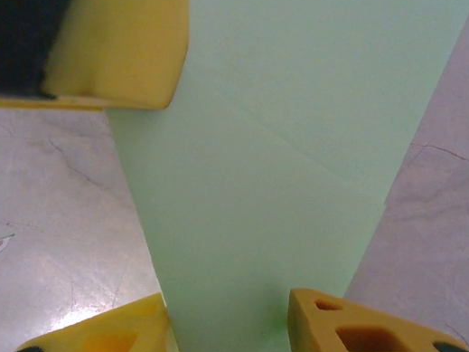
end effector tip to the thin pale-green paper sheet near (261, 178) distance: 36mm
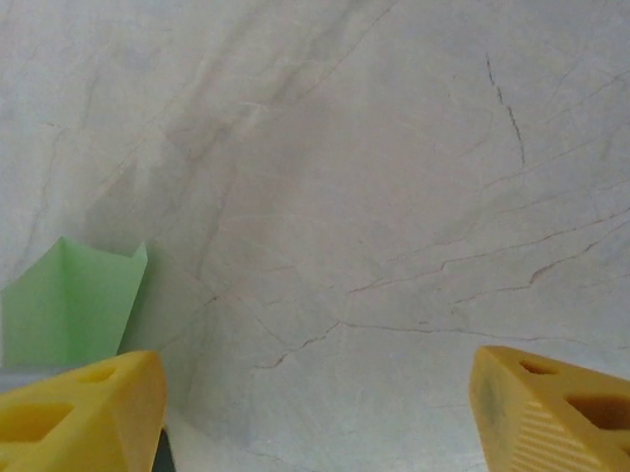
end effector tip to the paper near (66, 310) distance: 296mm
